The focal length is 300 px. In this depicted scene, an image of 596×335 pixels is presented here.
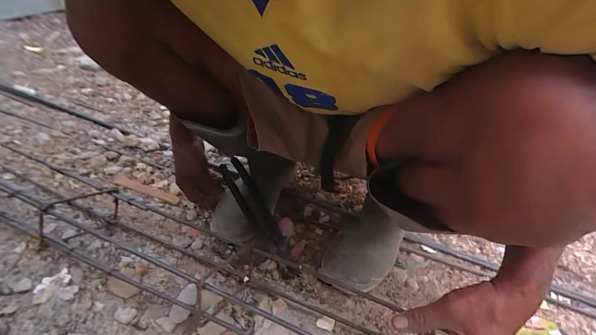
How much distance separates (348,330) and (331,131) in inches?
11.34

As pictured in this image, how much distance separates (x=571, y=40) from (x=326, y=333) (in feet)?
1.402

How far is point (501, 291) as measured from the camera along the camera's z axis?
306mm

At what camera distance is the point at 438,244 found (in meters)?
0.605

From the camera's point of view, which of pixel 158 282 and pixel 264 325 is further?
pixel 158 282

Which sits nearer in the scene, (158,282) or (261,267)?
(158,282)

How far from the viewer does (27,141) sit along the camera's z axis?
640 mm

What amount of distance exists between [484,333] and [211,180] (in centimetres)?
43.9

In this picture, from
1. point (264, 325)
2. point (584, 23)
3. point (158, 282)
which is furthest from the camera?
point (158, 282)

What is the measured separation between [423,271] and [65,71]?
109.0 cm

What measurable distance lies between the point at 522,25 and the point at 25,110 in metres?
0.944

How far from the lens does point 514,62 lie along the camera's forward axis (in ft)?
0.587

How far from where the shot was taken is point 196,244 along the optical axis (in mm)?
520

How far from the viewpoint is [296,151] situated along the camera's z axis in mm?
461

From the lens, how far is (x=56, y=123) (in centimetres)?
71.0

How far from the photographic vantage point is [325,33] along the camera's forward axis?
19.5 centimetres

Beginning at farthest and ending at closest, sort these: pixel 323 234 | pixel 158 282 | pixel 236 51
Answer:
pixel 323 234
pixel 158 282
pixel 236 51

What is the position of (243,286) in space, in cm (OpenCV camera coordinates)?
(-8.6, 18.7, 47.8)

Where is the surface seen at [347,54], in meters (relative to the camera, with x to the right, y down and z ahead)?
(0.033, -0.077, 0.205)

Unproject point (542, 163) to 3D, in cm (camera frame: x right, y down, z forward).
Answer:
(13.2, -0.2, 16.4)

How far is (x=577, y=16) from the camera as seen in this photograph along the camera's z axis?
13.8cm

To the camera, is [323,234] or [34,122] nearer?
[323,234]

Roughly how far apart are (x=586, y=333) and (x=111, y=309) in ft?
2.400
